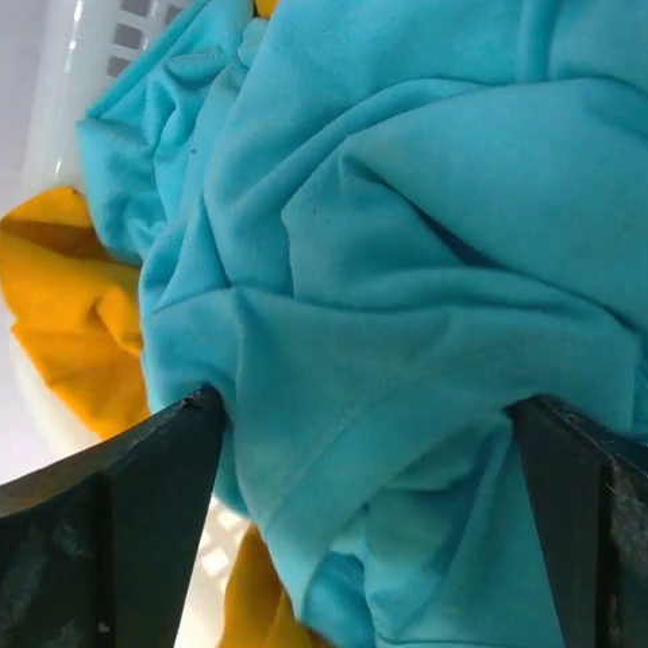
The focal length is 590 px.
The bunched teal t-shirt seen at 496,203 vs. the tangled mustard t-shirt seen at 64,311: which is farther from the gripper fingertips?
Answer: The tangled mustard t-shirt.
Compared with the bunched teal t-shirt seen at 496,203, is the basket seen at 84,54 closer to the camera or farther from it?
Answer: Farther.
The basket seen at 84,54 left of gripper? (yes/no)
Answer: Yes.
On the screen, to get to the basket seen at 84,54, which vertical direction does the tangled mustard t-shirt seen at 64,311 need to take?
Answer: Up.
